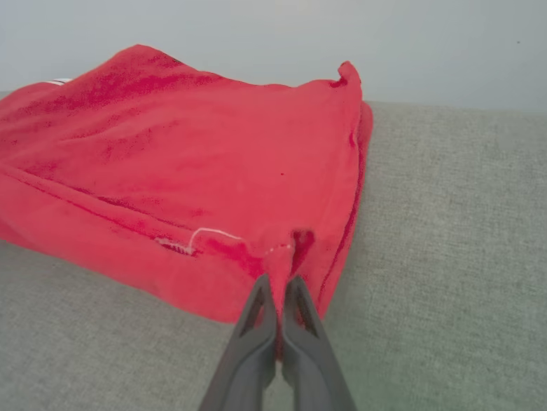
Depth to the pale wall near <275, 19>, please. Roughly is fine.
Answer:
433 millimetres
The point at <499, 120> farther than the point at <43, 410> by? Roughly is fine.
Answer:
69 millimetres
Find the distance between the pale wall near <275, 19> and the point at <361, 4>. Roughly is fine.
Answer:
107 millimetres
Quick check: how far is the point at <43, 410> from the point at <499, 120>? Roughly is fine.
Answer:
303 millimetres
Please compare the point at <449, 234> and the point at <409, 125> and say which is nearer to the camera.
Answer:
the point at <449, 234>
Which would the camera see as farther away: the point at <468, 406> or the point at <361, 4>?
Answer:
the point at <361, 4>
